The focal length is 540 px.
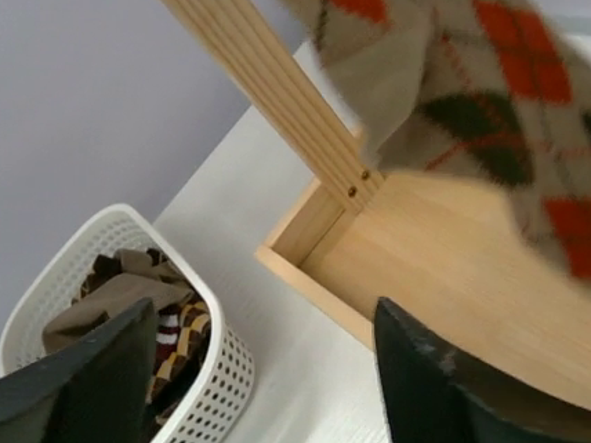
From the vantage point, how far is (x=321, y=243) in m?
0.536

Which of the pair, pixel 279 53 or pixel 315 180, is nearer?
pixel 279 53

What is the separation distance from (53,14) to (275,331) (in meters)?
0.475

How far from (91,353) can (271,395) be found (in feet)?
1.306

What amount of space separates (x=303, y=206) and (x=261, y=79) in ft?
0.452

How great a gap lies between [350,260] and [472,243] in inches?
4.51

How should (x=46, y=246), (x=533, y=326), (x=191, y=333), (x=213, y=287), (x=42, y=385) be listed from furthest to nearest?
(x=46, y=246) > (x=213, y=287) > (x=191, y=333) > (x=533, y=326) > (x=42, y=385)

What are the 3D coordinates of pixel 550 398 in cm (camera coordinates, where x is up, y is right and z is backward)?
(-2.8, 4.0, -8.5)

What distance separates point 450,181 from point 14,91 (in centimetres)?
53.1

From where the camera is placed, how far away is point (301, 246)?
528 millimetres

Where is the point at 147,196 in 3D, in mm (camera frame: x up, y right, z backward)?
(37, -225, -813)

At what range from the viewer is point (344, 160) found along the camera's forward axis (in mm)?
500

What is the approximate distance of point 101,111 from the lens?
73.0 cm

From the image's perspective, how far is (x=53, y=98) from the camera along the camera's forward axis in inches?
27.13

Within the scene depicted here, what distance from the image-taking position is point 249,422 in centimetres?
47.3

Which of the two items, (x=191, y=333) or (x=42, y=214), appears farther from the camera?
(x=42, y=214)

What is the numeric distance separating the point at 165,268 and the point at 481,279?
337 millimetres

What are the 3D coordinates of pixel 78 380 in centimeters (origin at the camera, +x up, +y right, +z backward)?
(-2.7, -3.6, -8.8)

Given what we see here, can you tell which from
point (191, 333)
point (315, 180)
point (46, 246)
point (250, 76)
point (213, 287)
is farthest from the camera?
point (46, 246)

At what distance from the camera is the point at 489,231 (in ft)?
1.448

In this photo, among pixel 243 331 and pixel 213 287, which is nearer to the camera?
pixel 243 331

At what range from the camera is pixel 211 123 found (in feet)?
2.727

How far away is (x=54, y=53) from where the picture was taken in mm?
671
